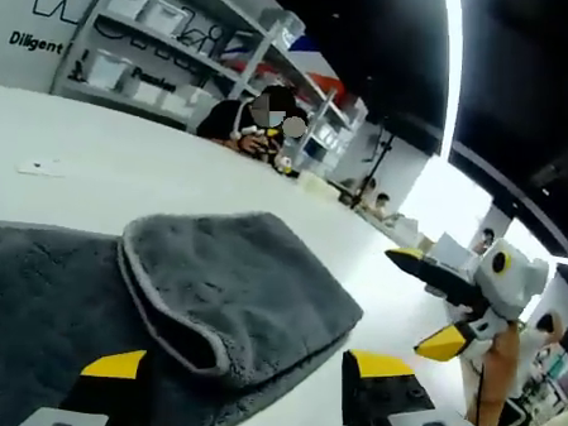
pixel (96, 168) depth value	0.302 m
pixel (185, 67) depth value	2.408 m
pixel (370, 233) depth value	1.349 m
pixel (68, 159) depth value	0.274 m
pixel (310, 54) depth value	3.748 m
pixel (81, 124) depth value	0.432 m
